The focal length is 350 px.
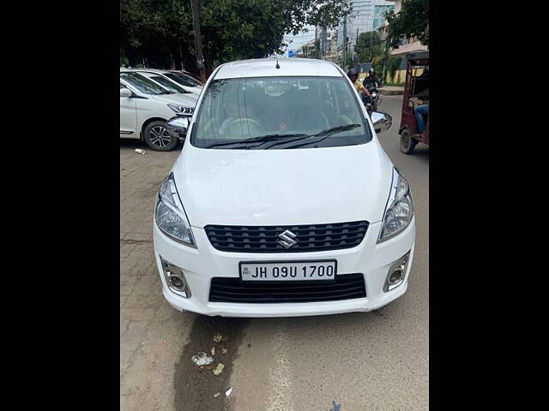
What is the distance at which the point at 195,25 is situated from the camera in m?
10.2

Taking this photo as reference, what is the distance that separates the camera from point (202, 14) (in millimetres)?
12859

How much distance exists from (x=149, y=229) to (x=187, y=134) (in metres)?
1.45

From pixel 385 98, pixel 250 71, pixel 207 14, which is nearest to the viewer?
pixel 250 71

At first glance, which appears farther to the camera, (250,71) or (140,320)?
(250,71)

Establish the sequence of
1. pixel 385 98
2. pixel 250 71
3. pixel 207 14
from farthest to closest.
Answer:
pixel 385 98, pixel 207 14, pixel 250 71

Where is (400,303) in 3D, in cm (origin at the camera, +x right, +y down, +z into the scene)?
(90, 70, 252)

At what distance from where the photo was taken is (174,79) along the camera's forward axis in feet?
32.5

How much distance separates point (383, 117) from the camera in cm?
335

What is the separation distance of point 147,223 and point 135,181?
1.78 m

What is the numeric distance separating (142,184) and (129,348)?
11.7 ft

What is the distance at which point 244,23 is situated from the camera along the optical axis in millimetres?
13289

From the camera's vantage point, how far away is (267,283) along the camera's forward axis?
1907 mm

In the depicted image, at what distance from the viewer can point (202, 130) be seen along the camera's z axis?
112 inches

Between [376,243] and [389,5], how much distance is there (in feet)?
180

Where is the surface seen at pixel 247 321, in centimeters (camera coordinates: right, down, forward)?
(-18, 80, 240)

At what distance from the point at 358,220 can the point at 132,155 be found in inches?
249

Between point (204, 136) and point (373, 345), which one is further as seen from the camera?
point (204, 136)

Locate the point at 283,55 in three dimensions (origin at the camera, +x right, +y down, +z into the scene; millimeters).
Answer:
(507, -8479, 19797)

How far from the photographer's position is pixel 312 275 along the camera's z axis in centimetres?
188

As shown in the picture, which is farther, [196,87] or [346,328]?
[196,87]

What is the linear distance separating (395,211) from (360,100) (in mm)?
1444

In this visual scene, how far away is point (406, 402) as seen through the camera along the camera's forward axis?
5.98 ft
